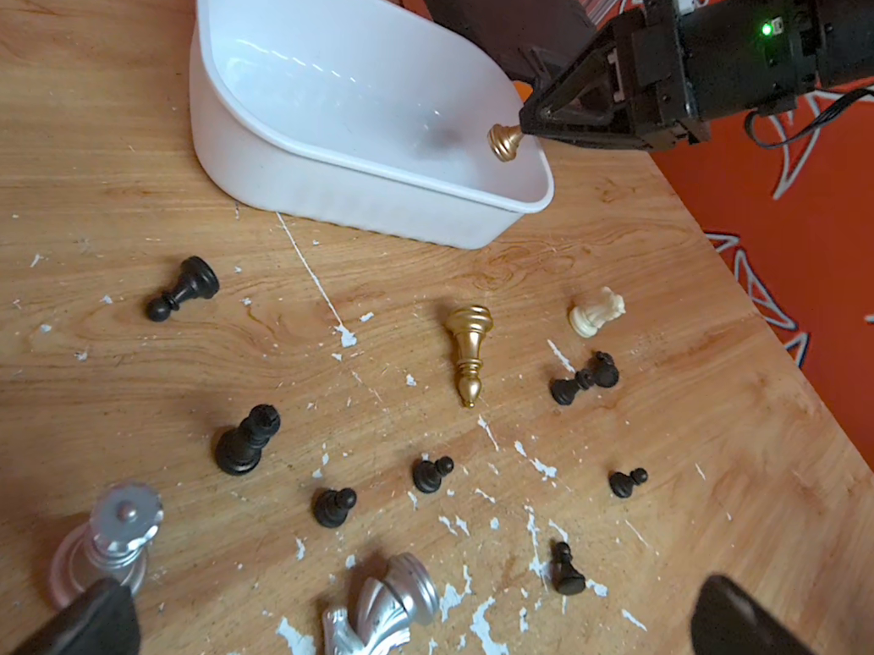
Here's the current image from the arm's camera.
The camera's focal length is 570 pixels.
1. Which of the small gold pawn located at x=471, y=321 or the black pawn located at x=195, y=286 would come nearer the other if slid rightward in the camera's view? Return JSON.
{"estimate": "the black pawn"}
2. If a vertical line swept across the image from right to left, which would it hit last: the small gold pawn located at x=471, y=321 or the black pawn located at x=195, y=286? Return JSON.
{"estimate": "the black pawn"}
